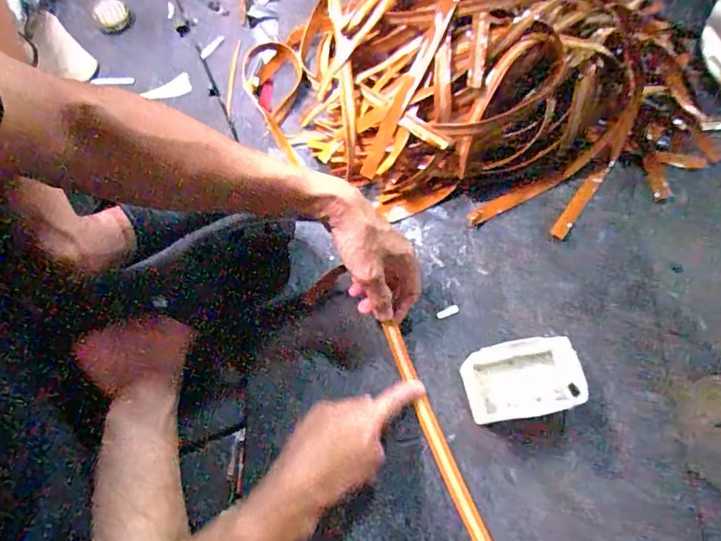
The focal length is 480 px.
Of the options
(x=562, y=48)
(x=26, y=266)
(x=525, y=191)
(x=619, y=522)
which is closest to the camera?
(x=26, y=266)

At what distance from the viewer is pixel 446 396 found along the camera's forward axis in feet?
1.659

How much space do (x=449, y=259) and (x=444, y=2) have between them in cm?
28.9

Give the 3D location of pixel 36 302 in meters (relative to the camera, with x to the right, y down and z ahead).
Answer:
(-0.275, 0.027, 0.393)

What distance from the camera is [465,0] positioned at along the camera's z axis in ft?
1.738

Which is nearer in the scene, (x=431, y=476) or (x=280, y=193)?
(x=280, y=193)

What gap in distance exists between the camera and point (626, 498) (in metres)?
0.473

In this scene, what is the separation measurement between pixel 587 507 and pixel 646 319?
8.05 inches

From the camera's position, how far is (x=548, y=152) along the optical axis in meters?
0.562

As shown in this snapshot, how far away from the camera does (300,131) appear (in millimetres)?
634

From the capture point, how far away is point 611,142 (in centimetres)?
58.4

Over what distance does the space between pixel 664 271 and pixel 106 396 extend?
600 mm

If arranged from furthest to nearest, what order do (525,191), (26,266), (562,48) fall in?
(525,191) > (562,48) > (26,266)

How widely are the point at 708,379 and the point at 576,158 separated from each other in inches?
10.61

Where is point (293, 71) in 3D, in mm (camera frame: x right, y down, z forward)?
(-96, -279, 676)

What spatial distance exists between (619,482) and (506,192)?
31.5 centimetres

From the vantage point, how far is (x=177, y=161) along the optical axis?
1.235 ft

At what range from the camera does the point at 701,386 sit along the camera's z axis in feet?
1.711

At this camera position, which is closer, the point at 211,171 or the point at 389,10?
the point at 211,171

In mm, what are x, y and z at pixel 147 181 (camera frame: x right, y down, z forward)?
(-175, -73, 385)

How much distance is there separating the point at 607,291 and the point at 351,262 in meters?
0.286

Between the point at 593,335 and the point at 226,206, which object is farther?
the point at 593,335

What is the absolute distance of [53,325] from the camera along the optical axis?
40.5 cm
